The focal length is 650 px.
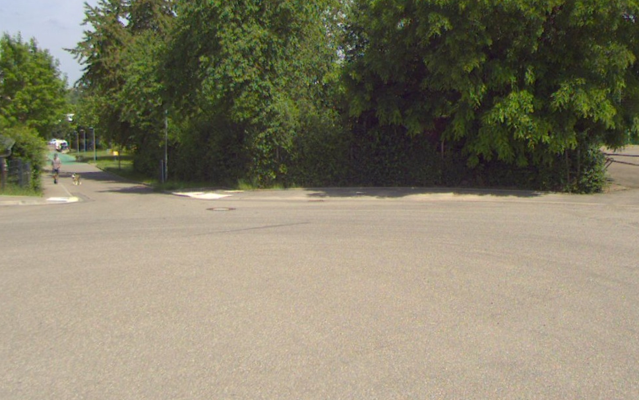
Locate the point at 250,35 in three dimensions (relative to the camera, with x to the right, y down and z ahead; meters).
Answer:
(-2.47, -5.63, 22.81)

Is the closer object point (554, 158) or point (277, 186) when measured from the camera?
point (554, 158)

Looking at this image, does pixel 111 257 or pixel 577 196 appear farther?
pixel 577 196

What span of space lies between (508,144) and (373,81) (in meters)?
4.97

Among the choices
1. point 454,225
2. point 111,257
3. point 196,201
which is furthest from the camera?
point 196,201

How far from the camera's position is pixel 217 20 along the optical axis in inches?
881

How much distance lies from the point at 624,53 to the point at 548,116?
2731mm

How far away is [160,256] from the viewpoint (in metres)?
9.04

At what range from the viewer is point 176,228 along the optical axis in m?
12.1

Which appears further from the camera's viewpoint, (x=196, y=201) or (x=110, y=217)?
(x=196, y=201)

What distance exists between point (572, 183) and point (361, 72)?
754 centimetres

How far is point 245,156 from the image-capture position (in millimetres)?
25134

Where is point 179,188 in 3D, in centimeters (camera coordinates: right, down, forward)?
(-513, -42, 2377)

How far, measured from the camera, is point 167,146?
37.9 metres

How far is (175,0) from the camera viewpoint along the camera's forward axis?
23.8 m

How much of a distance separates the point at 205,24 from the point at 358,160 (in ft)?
24.0

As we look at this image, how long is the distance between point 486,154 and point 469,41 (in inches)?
183

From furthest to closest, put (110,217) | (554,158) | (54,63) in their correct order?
(54,63) → (554,158) → (110,217)

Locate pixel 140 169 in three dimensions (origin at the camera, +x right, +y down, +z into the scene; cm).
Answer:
(-1274, -209, 4628)

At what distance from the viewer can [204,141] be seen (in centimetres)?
2965

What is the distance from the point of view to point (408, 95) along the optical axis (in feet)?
72.8

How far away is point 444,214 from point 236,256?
703 cm

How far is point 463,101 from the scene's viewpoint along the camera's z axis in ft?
66.6
